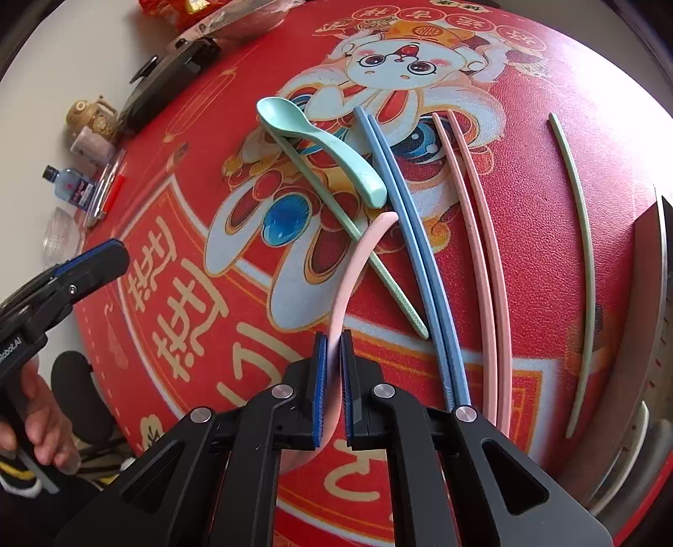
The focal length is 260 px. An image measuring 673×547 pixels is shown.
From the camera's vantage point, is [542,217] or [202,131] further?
[202,131]

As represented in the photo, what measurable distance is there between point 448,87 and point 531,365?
20.9 centimetres

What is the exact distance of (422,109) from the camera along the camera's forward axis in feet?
0.509

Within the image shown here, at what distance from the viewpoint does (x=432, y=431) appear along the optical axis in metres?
0.064

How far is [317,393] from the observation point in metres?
0.079

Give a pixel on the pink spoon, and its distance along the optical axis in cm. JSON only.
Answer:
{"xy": [358, 261], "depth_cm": 12.7}

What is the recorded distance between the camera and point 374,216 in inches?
5.75

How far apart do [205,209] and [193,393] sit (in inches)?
5.85

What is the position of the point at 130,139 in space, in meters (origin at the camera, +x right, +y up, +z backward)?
(-0.425, 0.296, -0.364)

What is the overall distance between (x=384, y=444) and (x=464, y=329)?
0.076 m

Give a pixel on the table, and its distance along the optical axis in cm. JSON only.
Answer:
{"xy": [176, 252], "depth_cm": 19.7}

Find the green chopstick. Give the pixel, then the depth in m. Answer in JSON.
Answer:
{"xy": [337, 211], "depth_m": 0.152}

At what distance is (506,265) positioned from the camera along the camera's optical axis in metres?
0.116

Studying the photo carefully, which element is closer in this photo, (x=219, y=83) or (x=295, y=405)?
(x=295, y=405)

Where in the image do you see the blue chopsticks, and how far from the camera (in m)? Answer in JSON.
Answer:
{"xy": [404, 219], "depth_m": 0.135}

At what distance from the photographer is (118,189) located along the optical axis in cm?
29.8

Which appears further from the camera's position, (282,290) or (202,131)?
(202,131)

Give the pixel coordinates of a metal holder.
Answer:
[661,294]

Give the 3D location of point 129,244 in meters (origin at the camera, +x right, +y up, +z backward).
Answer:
(-0.239, 0.041, -0.237)

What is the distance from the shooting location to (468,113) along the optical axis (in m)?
0.143

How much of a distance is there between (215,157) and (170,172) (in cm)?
8.1

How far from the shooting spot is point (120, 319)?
21.2 centimetres
